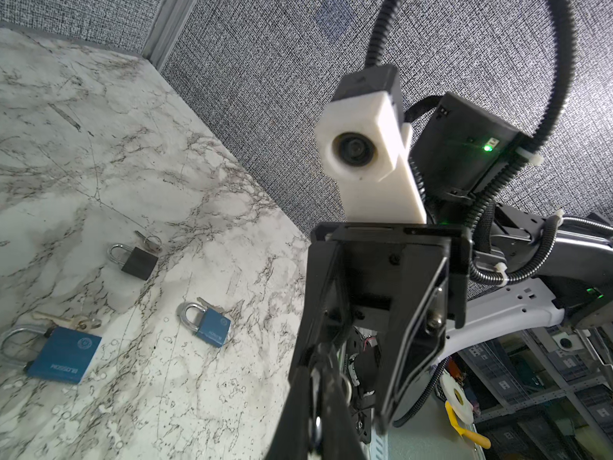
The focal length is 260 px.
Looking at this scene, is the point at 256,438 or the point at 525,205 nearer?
the point at 256,438

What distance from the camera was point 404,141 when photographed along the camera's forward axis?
13.1cm

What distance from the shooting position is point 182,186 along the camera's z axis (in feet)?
1.467

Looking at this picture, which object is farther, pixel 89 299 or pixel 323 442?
pixel 89 299

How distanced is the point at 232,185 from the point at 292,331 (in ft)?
1.014

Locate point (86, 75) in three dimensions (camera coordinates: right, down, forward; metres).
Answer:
(-0.359, -0.235, 0.435)

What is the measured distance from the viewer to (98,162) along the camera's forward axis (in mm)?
358

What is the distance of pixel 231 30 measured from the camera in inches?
23.66

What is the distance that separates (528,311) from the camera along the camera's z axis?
35.1 cm

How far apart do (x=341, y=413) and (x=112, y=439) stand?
0.838ft

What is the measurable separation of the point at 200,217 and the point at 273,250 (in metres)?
0.159

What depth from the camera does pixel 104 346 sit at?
9.75 inches

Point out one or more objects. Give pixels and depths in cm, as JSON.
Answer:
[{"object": "large blue padlock", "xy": [63, 355], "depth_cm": 21.5}, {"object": "smaller blue padlock", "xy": [212, 329], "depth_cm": 32.1}, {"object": "table", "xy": [54, 159], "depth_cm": 31.9}]

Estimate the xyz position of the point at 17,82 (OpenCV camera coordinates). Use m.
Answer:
(-0.368, -0.175, 0.343)

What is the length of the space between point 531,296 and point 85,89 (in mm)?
736

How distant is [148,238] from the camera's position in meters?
0.346

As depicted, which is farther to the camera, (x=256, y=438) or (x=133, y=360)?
(x=256, y=438)

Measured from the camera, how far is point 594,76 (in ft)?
1.595
